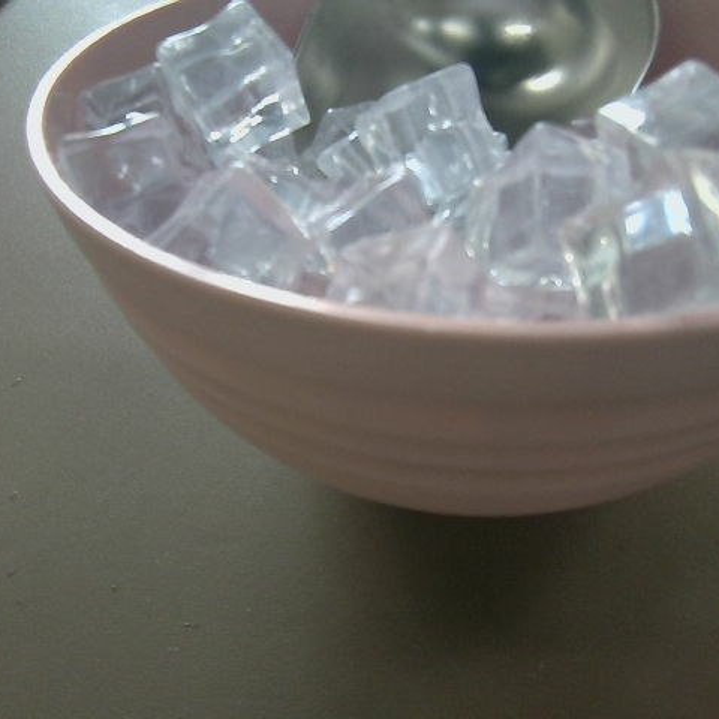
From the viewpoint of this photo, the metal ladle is 22 cm away.
